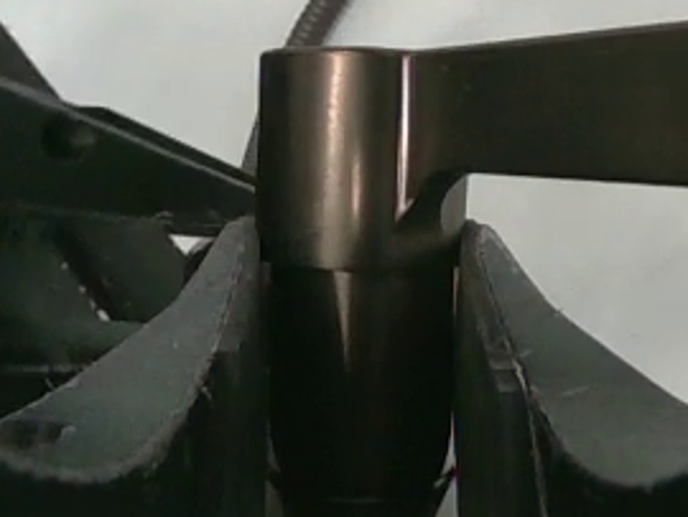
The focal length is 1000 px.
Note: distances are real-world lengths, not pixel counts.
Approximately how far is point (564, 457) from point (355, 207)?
62mm

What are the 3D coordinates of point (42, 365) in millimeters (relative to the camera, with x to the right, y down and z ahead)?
(-51, 18, 172)

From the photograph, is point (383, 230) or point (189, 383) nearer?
point (189, 383)

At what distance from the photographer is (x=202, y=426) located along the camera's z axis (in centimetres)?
8.4

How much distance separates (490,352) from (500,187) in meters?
0.294

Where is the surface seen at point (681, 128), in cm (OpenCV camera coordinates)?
(3.2, -1.2, 9.3)

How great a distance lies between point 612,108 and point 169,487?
0.188 ft

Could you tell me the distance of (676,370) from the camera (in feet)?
1.170

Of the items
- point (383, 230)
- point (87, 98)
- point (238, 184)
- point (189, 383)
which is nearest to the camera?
point (189, 383)

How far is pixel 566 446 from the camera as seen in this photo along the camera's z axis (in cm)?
7.2

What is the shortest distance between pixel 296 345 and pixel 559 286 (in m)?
0.254

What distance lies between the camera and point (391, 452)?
13.6cm

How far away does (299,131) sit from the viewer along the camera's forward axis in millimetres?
127

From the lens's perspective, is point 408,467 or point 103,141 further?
point 103,141

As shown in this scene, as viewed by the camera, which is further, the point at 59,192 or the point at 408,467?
the point at 59,192

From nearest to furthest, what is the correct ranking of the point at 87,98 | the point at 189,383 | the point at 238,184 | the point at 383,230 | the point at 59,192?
the point at 189,383 < the point at 383,230 < the point at 59,192 < the point at 238,184 < the point at 87,98

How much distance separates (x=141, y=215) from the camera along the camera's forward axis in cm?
17.0

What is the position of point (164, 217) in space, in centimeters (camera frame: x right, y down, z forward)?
(-3.1, -0.7, 17.4)

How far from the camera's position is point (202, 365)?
0.095 metres

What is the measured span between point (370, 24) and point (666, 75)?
32.9cm

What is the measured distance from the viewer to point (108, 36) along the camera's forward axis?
44.7cm

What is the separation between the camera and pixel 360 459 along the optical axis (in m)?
0.135

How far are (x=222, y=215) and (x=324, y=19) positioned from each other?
250 millimetres
